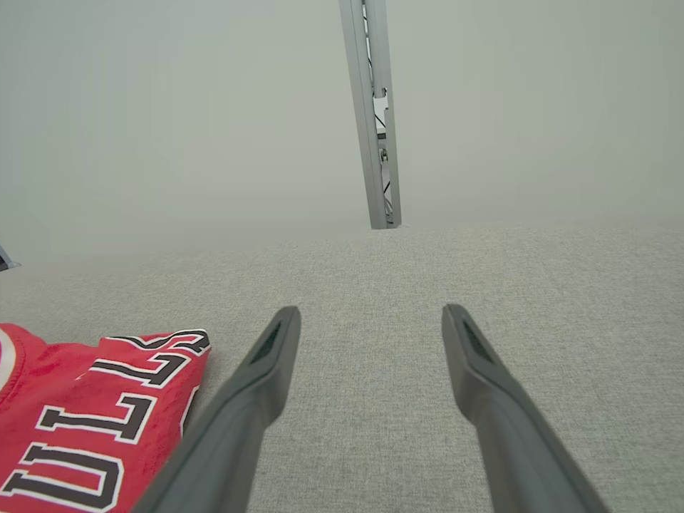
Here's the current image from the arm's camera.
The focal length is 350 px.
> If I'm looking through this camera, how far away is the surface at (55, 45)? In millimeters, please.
622
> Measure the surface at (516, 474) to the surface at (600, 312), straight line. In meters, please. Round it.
0.25
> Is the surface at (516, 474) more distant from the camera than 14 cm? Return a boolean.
false
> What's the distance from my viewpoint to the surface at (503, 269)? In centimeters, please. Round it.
31
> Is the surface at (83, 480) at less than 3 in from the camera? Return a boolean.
false
